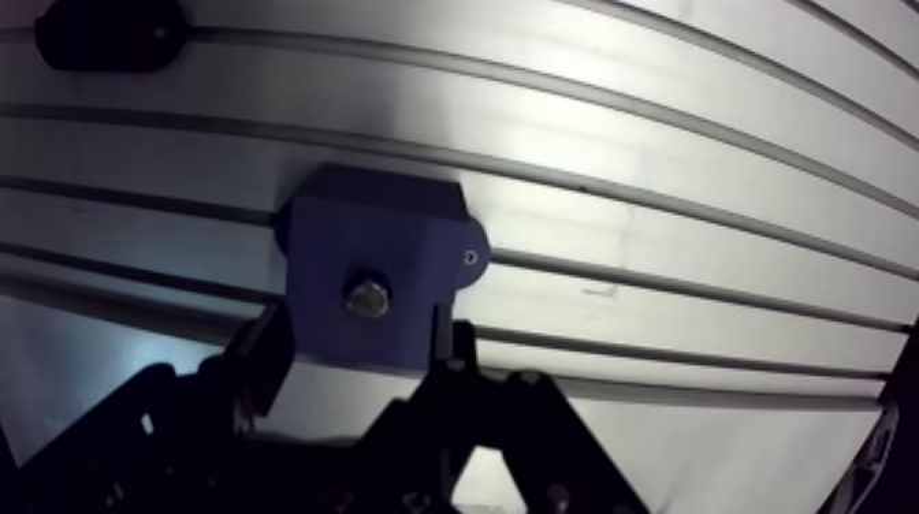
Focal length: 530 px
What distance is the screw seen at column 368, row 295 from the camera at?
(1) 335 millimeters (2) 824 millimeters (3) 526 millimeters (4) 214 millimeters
4
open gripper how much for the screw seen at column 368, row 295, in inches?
0.6 inches
